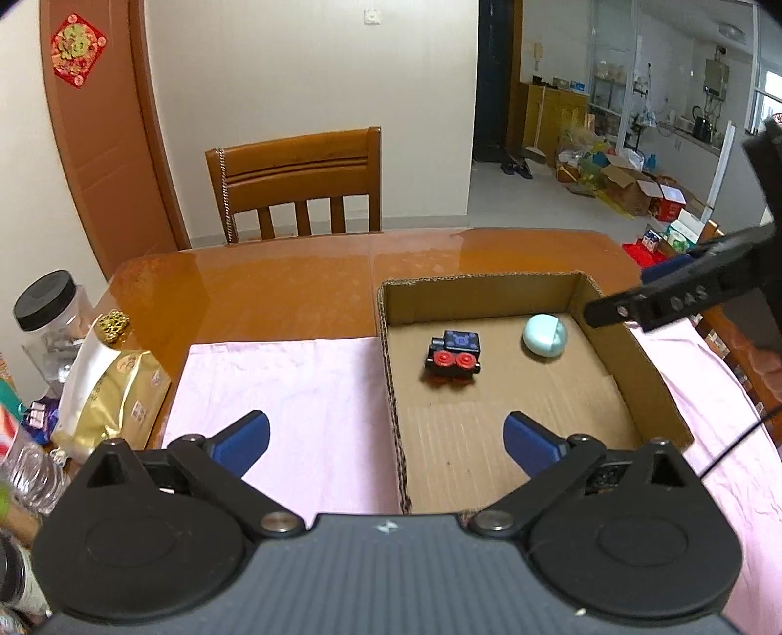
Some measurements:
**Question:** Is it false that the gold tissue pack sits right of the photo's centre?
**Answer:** yes

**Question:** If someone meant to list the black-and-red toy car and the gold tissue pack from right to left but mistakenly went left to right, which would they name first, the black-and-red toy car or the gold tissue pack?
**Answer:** the gold tissue pack

